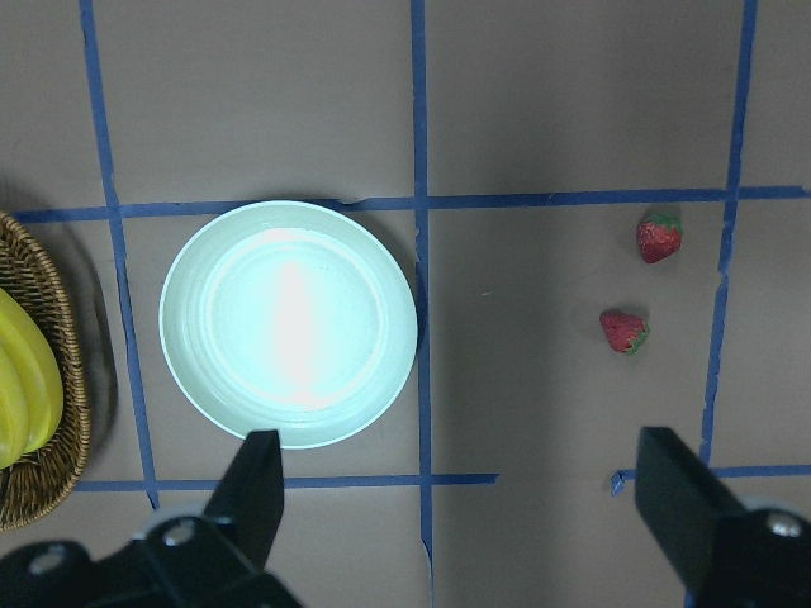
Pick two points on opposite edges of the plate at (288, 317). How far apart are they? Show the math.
Actual span ≈ 19.5 cm
Edges: (163, 294), (413, 353)
Span in pixels = √((413 - 163)² + (353 - 294)²) = 257 px
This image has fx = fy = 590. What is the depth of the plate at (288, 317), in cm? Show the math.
Depth = focal length × actual span / span in pixels = 590 × 19.5 / 257 = 44.8 cm
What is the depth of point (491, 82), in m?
0.44
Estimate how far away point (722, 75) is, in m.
0.43
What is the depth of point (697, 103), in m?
0.44
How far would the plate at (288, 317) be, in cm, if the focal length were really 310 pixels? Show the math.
Depth = focal length × actual span / span in pixels = 310 × 19.5 / 257 = 23.5 cm
